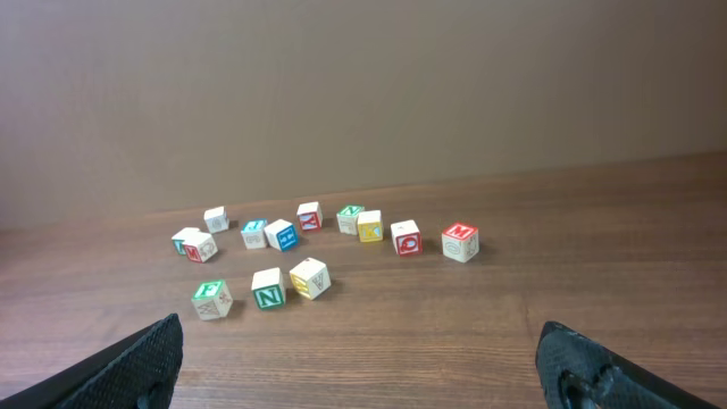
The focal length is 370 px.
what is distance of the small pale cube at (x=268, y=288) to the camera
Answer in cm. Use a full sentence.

The distance from the camera to the small pale cube at (x=268, y=288) is 38.7 cm.

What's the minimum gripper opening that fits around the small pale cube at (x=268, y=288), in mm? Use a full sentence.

From the image, the width of the small pale cube at (x=268, y=288) is estimated at 34 mm.

